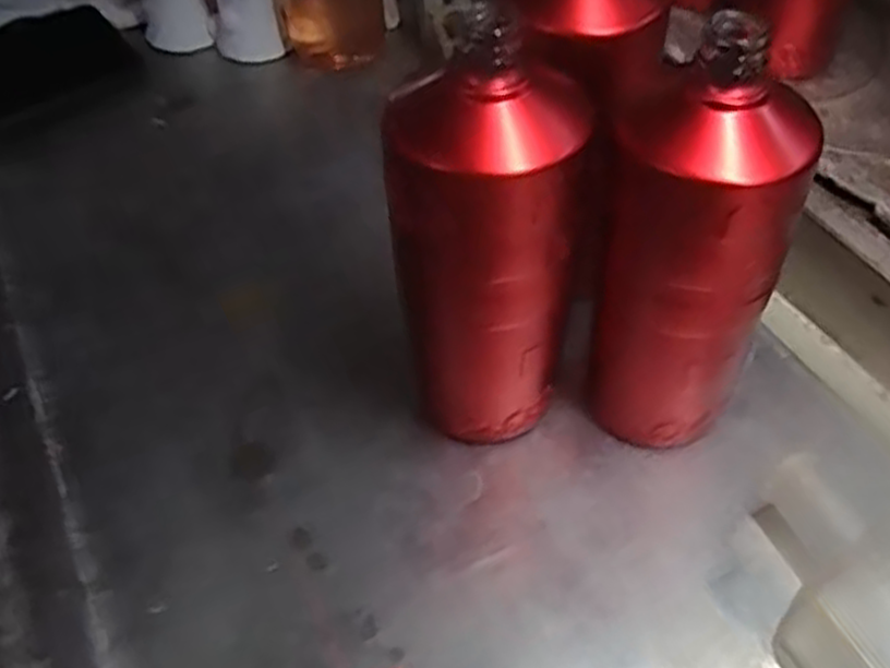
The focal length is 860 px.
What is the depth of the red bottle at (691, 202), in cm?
39.1
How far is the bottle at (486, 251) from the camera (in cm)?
39.3
